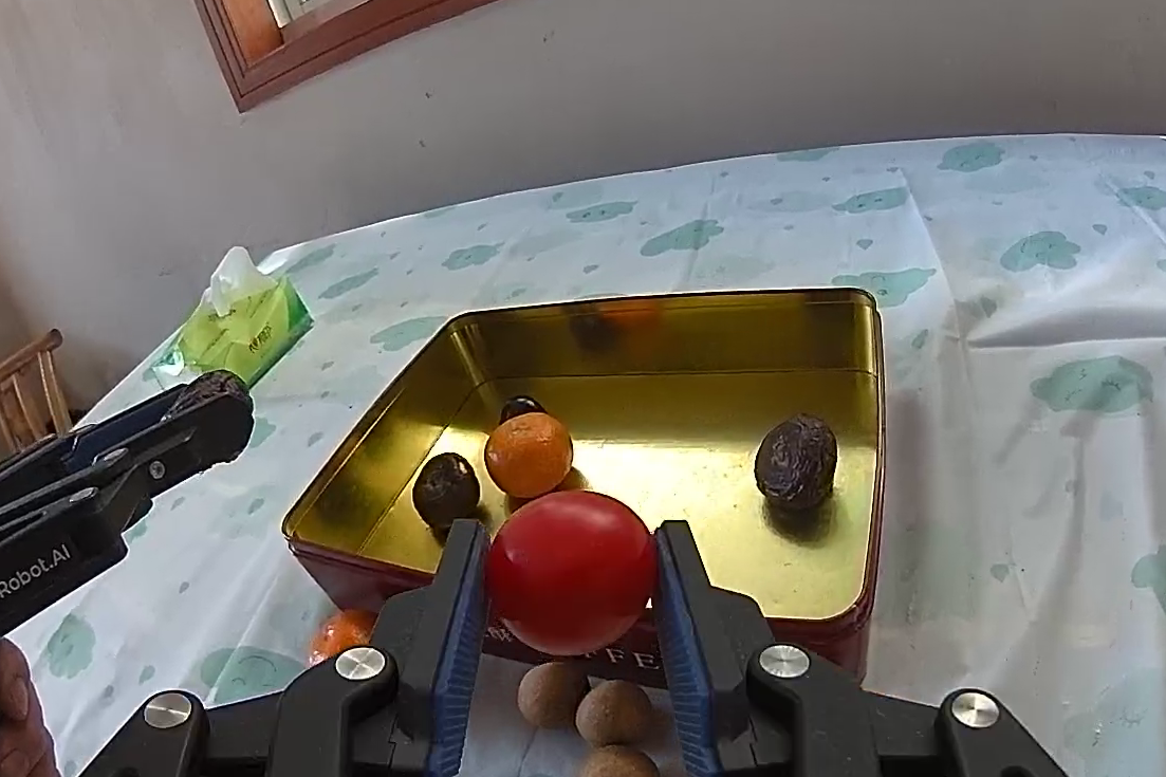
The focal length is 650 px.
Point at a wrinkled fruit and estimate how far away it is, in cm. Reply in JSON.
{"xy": [797, 461], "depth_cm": 23.8}
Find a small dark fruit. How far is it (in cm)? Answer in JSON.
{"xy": [517, 408], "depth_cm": 32.7}
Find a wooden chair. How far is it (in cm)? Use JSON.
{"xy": [7, 408], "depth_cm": 104.8}
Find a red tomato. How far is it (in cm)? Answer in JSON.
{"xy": [570, 570], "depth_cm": 10.5}
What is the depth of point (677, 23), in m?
0.63
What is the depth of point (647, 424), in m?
0.32
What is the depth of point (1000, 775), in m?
0.05
